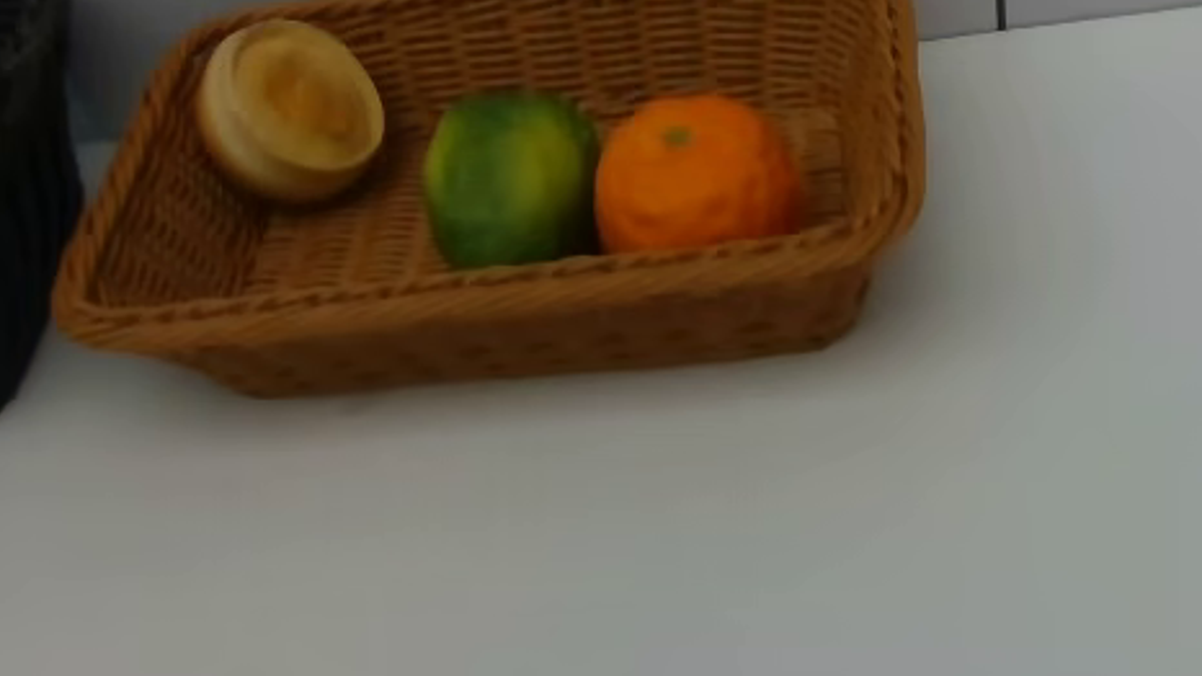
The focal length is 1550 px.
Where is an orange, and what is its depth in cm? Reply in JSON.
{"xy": [700, 171], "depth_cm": 52.5}
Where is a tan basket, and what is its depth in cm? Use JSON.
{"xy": [274, 300], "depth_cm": 51.3}
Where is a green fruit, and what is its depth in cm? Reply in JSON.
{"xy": [509, 169], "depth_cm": 54.0}
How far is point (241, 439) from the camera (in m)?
0.566
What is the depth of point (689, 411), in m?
0.545
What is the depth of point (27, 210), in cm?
60.0
